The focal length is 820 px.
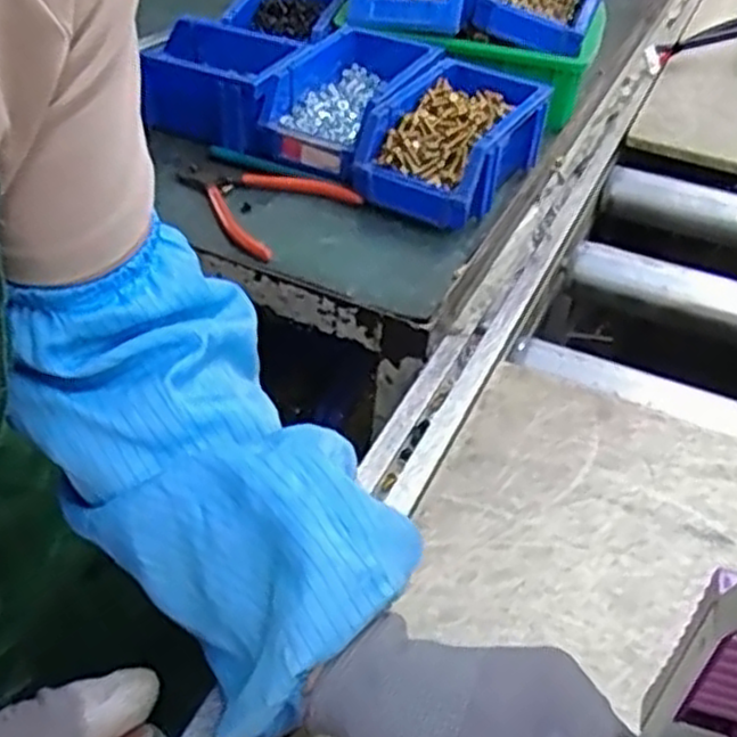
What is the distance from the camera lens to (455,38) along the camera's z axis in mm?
756

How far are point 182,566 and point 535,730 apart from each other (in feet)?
0.476

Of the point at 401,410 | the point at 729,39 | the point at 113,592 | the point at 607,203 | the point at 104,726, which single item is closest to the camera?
the point at 104,726

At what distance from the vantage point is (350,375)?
59.5cm

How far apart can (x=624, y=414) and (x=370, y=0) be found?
1.554 ft

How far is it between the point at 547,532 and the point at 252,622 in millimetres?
198

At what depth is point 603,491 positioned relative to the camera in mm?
478

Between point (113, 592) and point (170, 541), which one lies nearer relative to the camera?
point (170, 541)

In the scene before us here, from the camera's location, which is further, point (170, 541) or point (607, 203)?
point (607, 203)

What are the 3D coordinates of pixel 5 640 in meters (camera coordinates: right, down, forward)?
(-0.221, 0.166, 0.497)

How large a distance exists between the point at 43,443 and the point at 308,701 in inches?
5.69

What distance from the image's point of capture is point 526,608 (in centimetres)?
41.7

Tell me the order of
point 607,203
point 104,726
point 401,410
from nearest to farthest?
1. point 104,726
2. point 401,410
3. point 607,203

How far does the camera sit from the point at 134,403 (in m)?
0.321

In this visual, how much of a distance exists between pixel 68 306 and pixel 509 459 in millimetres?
280

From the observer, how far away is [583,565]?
1.437ft

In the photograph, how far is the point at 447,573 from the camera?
1.413 ft

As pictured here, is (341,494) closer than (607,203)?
Yes

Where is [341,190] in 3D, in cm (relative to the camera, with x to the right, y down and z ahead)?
(-2.2, -14.5, 66.9)

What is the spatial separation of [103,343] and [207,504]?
0.081 m

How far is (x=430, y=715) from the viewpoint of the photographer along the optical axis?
0.932 feet

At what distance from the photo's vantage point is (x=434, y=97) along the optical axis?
0.678 m

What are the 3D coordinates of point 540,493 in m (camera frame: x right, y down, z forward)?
(0.099, 0.072, 0.472)
